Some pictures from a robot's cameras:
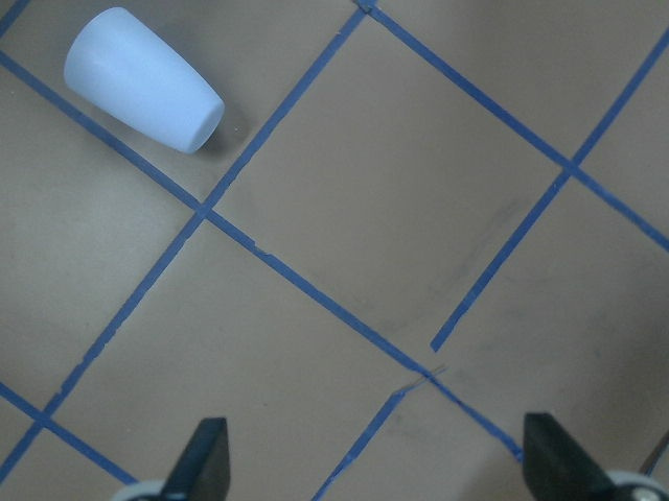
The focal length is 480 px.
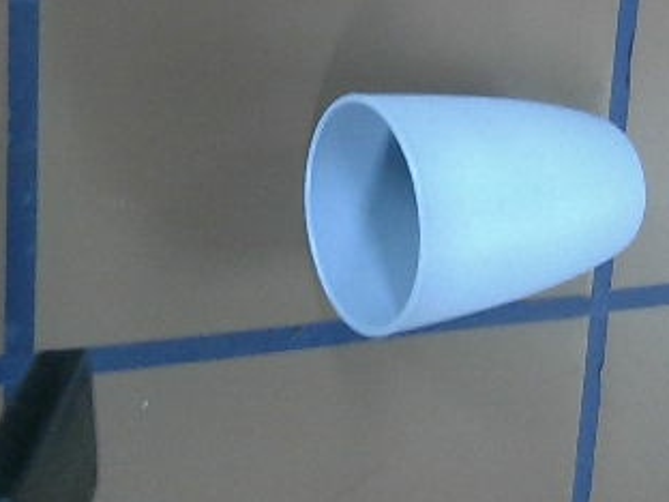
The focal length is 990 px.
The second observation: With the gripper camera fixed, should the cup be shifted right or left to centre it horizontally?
left
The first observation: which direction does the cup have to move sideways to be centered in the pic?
right
